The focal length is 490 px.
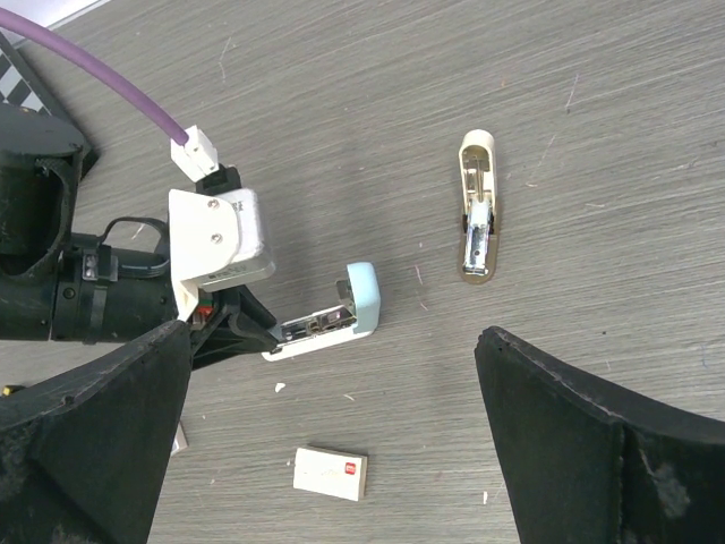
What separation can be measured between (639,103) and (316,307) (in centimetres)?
29.4

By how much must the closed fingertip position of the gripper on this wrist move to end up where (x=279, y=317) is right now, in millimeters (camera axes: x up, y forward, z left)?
(-21, 285, 65)

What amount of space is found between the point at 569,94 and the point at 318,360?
0.955 ft

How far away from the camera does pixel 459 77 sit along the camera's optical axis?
421 mm

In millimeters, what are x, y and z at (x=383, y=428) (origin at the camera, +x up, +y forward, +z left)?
(-123, 382, -16)

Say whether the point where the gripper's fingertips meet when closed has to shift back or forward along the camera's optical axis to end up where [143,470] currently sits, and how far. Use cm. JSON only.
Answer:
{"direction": "back", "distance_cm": 3.8}

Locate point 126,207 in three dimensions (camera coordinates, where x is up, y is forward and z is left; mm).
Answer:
(70, 528, 260)

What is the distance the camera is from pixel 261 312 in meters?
0.360

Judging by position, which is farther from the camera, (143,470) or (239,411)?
(239,411)

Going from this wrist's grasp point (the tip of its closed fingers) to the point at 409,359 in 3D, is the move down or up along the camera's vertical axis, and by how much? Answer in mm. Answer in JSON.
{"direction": "down", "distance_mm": 49}

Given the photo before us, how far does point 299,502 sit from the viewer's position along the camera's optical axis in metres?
0.392

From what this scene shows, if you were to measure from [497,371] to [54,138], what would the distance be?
8.57 inches

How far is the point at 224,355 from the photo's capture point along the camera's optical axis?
35.1 centimetres

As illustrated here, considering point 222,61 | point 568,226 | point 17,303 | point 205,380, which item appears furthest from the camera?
point 222,61

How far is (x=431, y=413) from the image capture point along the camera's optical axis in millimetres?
372

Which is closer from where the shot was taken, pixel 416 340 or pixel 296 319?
pixel 416 340

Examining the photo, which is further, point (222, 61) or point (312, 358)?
point (222, 61)

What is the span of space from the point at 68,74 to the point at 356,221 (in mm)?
465

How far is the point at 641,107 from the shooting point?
1.201 feet

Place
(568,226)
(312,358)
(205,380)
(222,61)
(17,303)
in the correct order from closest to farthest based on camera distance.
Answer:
(17,303)
(568,226)
(312,358)
(205,380)
(222,61)

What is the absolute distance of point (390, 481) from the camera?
0.371 meters

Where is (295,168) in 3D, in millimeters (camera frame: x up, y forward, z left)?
(97, 460, 64)

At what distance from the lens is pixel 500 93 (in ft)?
1.332

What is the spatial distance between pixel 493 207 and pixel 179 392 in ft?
0.931

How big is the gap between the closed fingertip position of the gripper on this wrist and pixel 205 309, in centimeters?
14.0

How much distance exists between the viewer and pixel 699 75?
14.07 inches

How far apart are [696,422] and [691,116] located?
35.6cm
